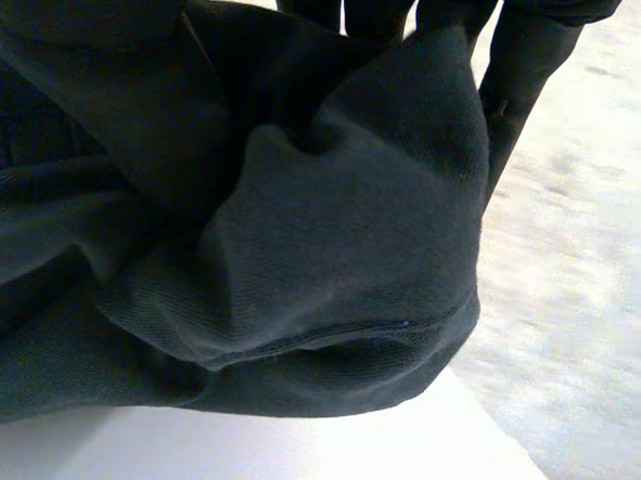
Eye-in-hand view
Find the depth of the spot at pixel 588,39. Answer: approximately 18.7 inches
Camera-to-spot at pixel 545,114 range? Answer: approximately 19.2 inches
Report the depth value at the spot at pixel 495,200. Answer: approximately 19.8 inches
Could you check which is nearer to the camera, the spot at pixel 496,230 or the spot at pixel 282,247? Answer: the spot at pixel 282,247
